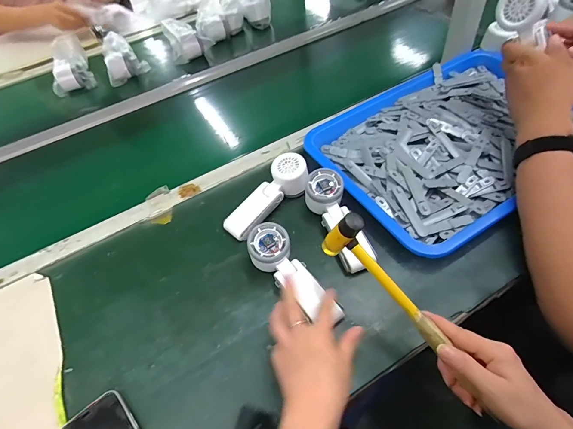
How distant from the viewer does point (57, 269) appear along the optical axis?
55.0 cm

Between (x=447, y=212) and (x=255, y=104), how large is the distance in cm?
143.1

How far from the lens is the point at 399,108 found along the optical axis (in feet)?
2.151

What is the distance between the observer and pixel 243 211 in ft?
1.824

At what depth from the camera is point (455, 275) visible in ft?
1.517

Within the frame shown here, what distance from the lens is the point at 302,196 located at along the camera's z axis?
0.576 metres

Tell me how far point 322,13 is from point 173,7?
533mm

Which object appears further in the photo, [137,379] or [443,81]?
[443,81]

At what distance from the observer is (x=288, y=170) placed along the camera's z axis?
22.14 inches

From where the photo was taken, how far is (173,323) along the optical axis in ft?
1.556

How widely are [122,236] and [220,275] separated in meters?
0.191

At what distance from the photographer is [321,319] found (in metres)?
0.378

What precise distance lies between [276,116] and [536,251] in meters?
1.522

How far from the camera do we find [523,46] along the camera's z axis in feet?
1.661

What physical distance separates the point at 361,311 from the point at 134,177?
70.1cm

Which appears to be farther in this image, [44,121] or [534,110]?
[44,121]

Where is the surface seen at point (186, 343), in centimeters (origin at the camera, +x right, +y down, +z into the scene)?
(-13.3, 17.3, 45.4)

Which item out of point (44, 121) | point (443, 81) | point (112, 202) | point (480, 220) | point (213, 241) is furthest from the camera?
point (44, 121)

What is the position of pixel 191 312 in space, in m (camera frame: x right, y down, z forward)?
(-0.133, 0.139, 0.482)

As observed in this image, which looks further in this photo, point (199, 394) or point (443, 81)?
point (443, 81)

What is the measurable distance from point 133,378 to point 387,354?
0.324m

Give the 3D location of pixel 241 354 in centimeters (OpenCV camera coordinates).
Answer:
(-5.7, 18.1, 43.6)

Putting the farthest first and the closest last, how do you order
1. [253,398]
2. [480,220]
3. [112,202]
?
[112,202], [480,220], [253,398]
